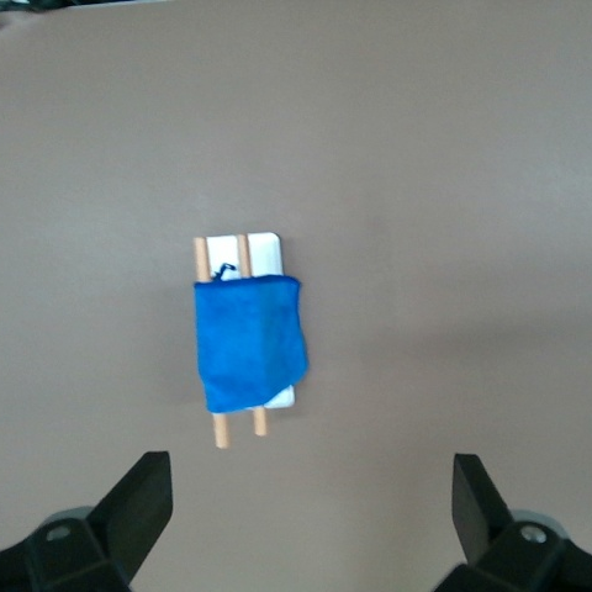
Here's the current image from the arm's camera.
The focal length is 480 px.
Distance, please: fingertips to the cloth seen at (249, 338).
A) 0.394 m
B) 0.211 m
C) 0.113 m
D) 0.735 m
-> A
